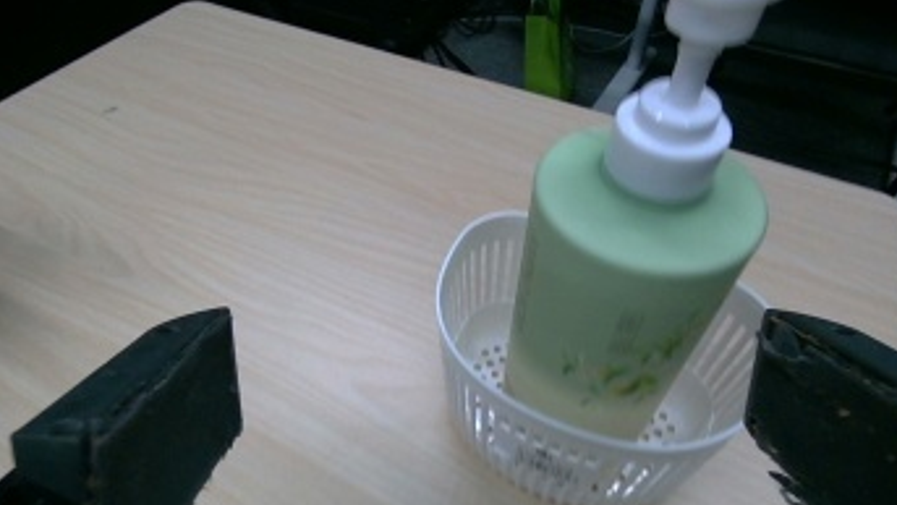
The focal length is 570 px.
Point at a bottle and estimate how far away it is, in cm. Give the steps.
Pixel: (647, 213)
Opposite edges: (533, 184), (766, 220)
Apparent size = √((766 − 533)² + (220 − 184)²) = 236 px
Real size ≈ 7.5 cm
Depth = focal length × real size / apparent size = 570 × 7.5 / 236 = 18.1 cm
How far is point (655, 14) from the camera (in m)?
1.60
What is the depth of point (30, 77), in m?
1.27
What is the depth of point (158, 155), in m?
0.51
